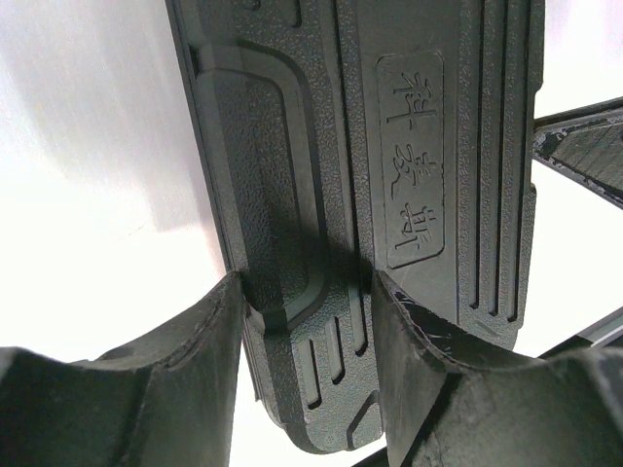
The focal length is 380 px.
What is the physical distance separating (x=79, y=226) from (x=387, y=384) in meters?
0.14

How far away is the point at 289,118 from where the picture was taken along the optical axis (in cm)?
11.4

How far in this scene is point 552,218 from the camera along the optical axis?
28.9 cm

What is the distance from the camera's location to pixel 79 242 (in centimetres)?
15.8

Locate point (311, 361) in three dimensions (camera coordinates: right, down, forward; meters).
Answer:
(-0.001, 0.048, 0.144)

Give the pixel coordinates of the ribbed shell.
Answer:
(428, 146)

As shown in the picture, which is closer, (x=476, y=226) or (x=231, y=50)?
(x=231, y=50)

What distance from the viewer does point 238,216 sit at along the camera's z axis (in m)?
0.12

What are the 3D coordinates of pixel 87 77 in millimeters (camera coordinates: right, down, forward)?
(-89, -61, 146)

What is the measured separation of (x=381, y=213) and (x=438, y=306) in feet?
0.18

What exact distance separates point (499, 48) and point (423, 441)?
0.446 ft

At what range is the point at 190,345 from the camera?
8.0cm

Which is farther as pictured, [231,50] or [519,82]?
[519,82]

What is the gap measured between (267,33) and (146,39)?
7.4cm

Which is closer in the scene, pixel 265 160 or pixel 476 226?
pixel 265 160

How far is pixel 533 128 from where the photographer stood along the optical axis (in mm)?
171

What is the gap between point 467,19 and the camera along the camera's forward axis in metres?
0.13

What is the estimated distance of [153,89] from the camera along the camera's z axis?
15.6cm
